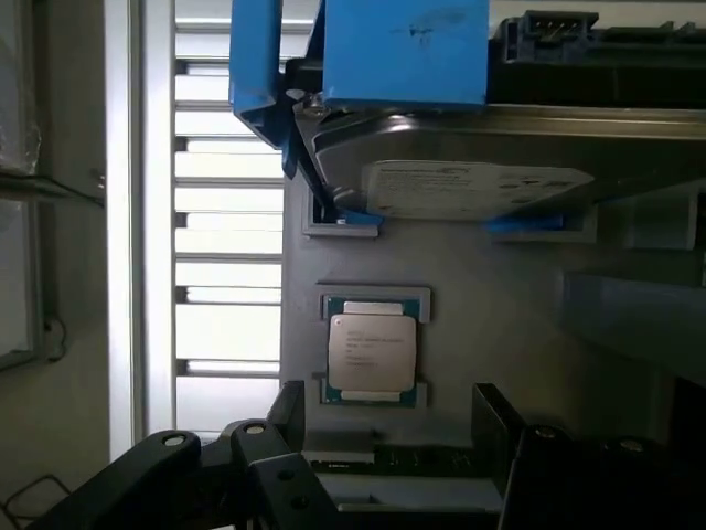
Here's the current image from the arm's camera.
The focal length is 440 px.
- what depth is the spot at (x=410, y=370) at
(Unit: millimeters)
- 212 millimeters
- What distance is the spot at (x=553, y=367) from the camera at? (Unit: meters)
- 0.22 meters
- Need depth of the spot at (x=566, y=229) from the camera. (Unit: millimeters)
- 194 millimeters
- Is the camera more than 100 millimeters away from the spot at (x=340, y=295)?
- yes
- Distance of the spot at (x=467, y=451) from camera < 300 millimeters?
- yes
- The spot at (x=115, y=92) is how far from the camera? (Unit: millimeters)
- 226 millimeters
